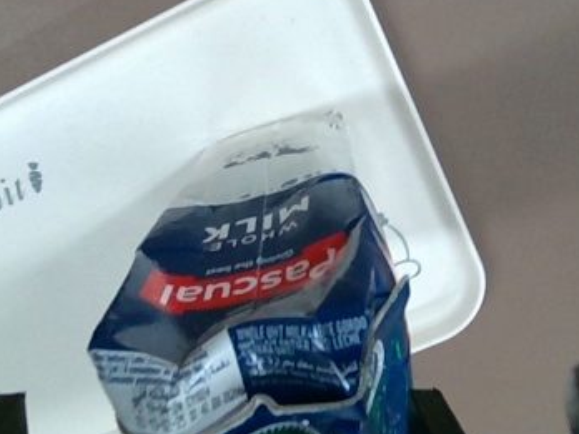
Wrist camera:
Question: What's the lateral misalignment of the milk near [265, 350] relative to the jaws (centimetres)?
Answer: Right: 1.2 cm

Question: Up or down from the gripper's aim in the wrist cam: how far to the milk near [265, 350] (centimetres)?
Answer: Up: 2.3 cm

